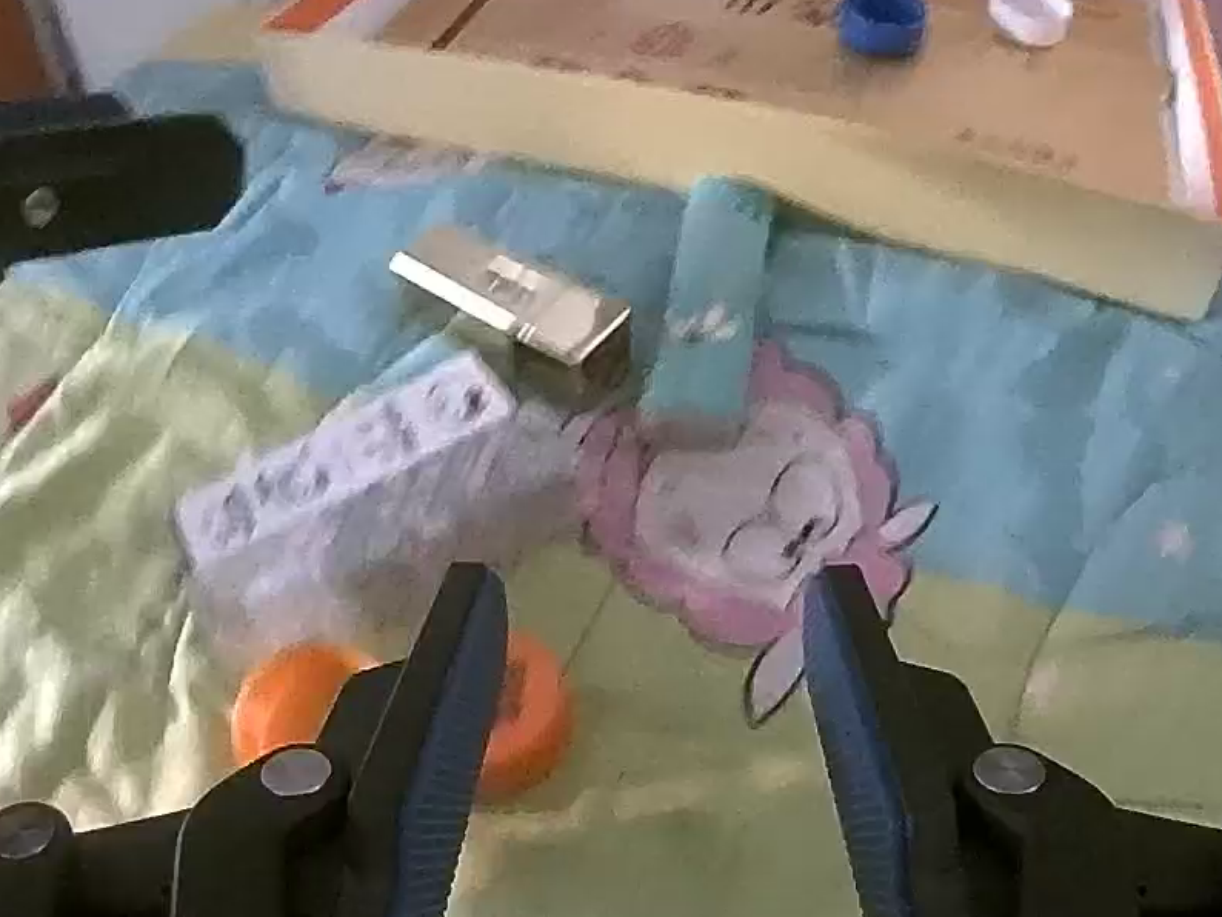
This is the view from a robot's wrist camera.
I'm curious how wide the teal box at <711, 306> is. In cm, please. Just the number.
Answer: 2.3
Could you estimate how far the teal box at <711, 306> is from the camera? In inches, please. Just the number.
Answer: 8.5
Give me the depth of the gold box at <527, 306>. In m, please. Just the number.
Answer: 0.210
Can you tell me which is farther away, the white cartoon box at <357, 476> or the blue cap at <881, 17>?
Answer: blue cap
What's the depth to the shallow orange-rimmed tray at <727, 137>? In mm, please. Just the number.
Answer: 241
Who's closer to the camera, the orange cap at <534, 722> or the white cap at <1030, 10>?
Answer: orange cap
